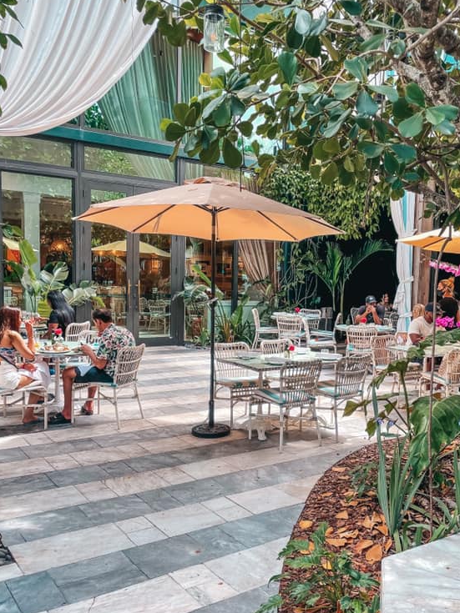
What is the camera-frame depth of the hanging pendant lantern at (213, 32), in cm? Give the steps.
Opposite edges: (214, 4), (213, 53)
Real size across the line of sight: about 26.0 cm
Size in pixels = sqrt((214 - 213)^2 + (53 - 4)^2) = 49 px
Focal length: about 560 px
Depth = focal length * real size / size in pixels = 560 * 26.0 / 49 = 297.1 cm
